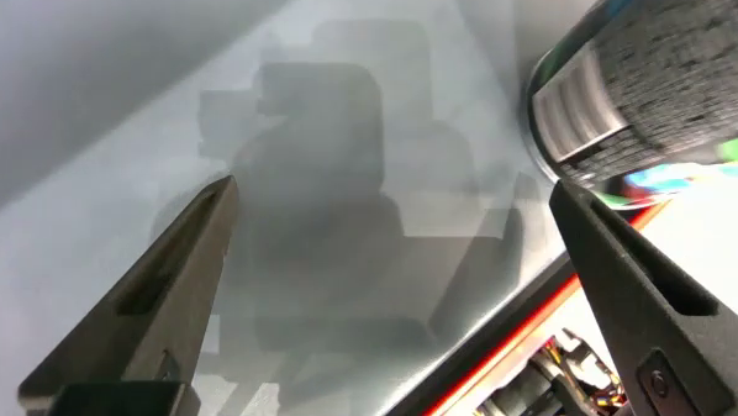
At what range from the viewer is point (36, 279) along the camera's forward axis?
14.3 cm

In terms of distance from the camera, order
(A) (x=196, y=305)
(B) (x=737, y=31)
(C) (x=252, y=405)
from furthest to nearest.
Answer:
(C) (x=252, y=405) > (A) (x=196, y=305) > (B) (x=737, y=31)

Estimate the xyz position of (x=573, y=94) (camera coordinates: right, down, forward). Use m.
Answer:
(0.059, -0.033, 0.116)

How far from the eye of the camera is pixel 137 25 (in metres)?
0.160

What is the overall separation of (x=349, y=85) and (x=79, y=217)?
0.366ft

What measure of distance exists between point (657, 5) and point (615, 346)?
0.077 m

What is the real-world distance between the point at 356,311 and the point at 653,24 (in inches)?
4.47

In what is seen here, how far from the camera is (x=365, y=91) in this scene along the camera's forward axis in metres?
0.155

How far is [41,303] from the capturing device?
5.57 inches

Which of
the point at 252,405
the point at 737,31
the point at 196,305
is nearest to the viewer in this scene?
the point at 737,31

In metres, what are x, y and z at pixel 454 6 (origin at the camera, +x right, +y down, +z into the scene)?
(0.034, -0.080, 0.161)

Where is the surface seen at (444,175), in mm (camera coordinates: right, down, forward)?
(28, -12, 149)

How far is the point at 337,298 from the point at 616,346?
84 millimetres

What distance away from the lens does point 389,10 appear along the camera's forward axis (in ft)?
0.527

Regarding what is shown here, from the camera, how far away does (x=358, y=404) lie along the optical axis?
0.136 metres

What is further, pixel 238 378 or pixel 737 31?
pixel 238 378

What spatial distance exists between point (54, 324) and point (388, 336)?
0.384ft

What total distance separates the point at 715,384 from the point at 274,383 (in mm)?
117

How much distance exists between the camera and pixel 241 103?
0.154 meters

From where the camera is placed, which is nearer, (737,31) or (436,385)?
(737,31)

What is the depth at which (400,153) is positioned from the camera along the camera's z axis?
15.0 cm

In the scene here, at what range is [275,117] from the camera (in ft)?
0.503
